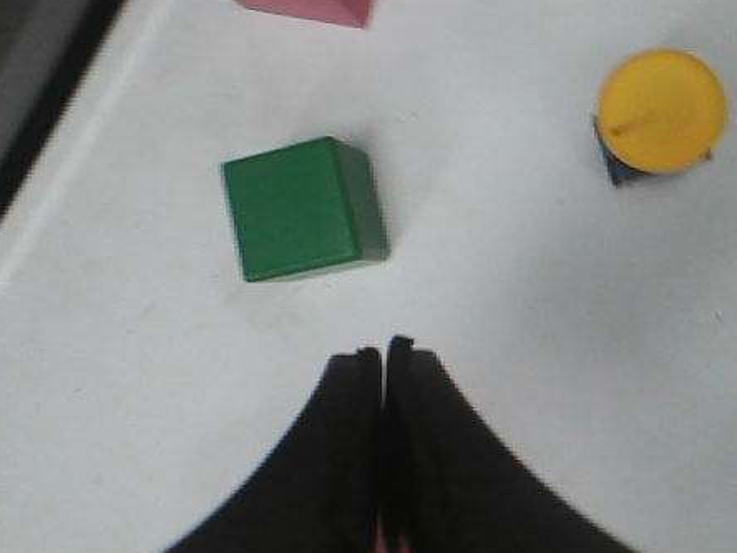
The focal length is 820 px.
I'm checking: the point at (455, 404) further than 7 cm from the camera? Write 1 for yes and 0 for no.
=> 1
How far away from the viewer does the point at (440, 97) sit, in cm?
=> Approx. 33.3 cm.
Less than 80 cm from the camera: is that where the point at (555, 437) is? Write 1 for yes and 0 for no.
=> 1
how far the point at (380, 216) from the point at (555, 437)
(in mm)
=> Approx. 111 mm.
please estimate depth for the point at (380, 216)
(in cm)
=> Approx. 33.5 cm.
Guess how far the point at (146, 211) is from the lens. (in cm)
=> Approx. 37.1 cm.
